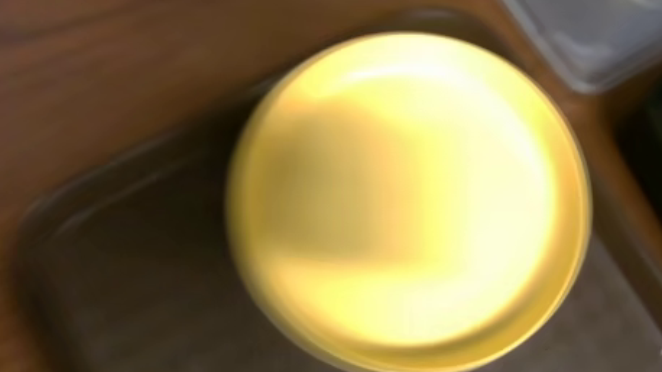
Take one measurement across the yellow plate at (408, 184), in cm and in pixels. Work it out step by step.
Actual size ≈ 19.2 cm
Opposite edges: (227, 206), (590, 206)
Apparent size = 590 - 227 = 363 px
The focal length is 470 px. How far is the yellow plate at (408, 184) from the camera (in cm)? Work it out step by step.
Depth = focal length · actual size / apparent size = 470 · 19.2 / 363 = 24.9 cm
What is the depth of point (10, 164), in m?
0.257
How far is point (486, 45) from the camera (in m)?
0.287
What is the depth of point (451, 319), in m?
0.253
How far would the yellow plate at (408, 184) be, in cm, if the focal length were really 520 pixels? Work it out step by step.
Depth = focal length · actual size / apparent size = 520 · 19.2 / 363 = 27.5 cm
